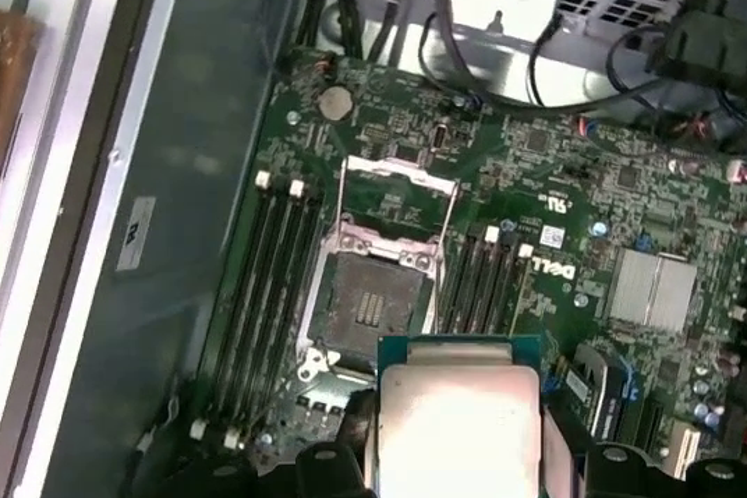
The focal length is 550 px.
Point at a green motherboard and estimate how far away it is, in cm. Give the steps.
Location: (409, 208)
Edge pixels: (232, 239), (720, 347)
Apparent size = √((720 − 232)² + (347 − 239)²) = 500 px
Physical size ≈ 30.1 cm
Depth = focal length × physical size / apparent size = 550 × 30.1 / 500 = 33.1 cm
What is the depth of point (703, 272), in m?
0.332
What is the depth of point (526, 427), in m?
0.146
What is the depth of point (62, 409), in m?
0.181
